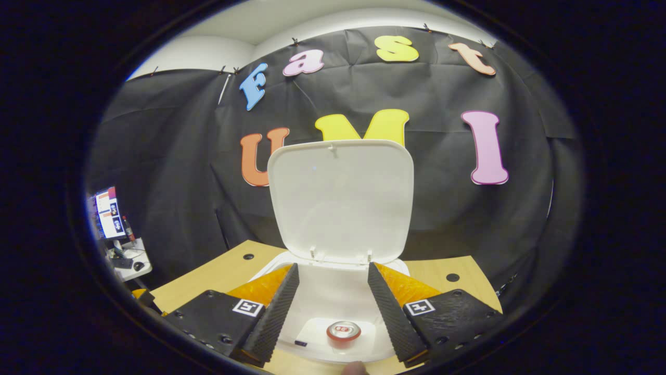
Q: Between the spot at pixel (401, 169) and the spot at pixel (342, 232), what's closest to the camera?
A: the spot at pixel (401, 169)
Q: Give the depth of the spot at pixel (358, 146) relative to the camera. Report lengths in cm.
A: roughly 18.6 centimeters
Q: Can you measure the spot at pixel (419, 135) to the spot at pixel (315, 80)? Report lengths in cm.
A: roughly 51.7 centimeters
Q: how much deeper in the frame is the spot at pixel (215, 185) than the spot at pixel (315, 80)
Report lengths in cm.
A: roughly 24.4 centimeters
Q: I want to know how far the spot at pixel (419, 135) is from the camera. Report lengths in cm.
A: roughly 47.9 centimeters
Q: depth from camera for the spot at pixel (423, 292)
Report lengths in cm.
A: roughly 8.0 centimeters
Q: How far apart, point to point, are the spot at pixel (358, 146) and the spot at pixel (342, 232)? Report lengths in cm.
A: roughly 13.1 centimeters
